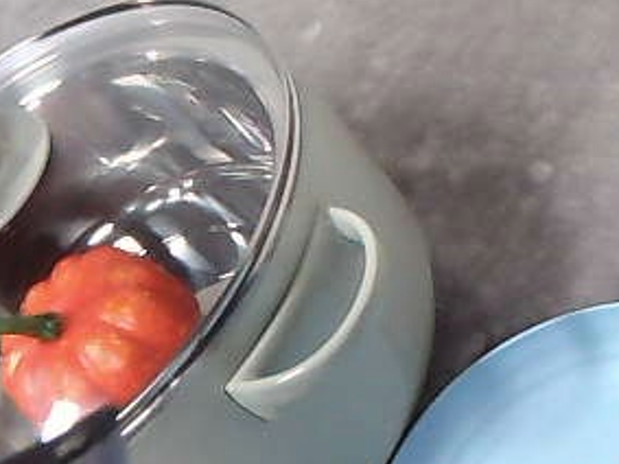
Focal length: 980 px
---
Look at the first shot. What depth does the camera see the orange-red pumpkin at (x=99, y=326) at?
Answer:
Approximately 38.6 cm.
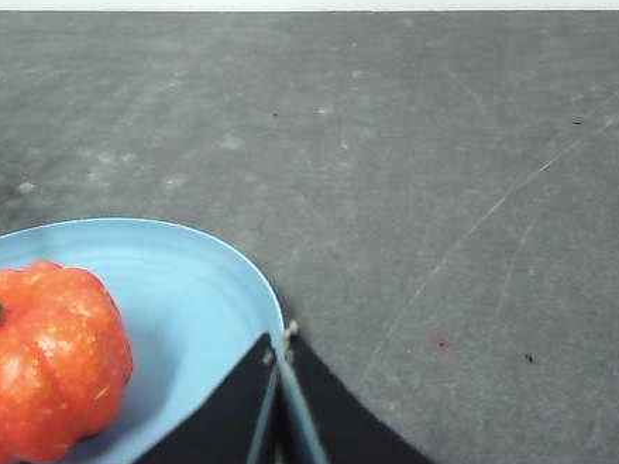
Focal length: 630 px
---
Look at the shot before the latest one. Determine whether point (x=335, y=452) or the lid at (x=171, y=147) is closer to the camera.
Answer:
It's point (x=335, y=452).
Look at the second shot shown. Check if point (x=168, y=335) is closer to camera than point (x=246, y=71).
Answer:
yes
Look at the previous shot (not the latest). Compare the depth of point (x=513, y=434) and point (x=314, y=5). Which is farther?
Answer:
Point (x=314, y=5) is farther.
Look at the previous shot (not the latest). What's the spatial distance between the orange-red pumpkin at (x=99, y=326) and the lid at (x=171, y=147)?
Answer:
approx 11.1 cm
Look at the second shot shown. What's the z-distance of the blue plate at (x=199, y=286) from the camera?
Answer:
It's about 32.2 cm away.
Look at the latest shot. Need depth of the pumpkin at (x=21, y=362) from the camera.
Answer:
Roughly 21.6 cm from the viewpoint.
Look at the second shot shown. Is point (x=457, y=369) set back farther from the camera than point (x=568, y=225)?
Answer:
no
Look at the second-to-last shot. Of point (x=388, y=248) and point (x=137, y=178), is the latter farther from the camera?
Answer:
yes
